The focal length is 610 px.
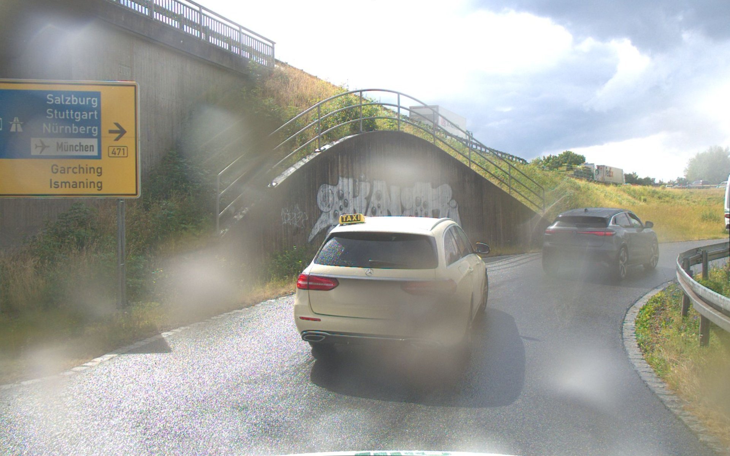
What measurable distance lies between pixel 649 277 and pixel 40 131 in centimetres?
1233

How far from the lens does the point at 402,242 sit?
5.91m

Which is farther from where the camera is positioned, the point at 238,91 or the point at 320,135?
the point at 238,91

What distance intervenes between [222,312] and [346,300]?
4129 millimetres

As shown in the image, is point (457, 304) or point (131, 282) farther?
point (131, 282)

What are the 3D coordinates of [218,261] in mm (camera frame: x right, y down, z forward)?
(-3200, 749, 12910)

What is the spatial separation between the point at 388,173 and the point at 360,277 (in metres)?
12.9

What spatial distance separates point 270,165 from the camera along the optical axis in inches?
640

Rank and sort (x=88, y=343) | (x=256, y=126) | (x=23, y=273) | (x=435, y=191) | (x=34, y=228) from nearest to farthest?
(x=88, y=343) → (x=23, y=273) → (x=34, y=228) → (x=256, y=126) → (x=435, y=191)

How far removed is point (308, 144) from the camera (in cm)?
1739

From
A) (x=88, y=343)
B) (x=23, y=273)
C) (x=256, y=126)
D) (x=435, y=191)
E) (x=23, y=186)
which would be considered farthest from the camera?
(x=435, y=191)

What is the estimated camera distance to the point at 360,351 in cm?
668

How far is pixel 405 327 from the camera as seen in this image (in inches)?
227

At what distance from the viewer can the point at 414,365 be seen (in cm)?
573

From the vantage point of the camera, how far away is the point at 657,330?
8.55 meters

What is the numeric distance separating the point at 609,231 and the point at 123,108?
9881 millimetres

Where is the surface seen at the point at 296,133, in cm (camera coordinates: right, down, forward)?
(-215, -248, 1767)

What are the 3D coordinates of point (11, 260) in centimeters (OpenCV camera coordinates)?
(-726, 69, 1239)

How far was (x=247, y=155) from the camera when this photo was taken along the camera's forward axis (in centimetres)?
1399

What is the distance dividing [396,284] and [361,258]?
0.42 m

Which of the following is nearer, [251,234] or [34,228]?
[251,234]

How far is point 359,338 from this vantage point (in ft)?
19.1

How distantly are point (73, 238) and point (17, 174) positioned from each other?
338 centimetres
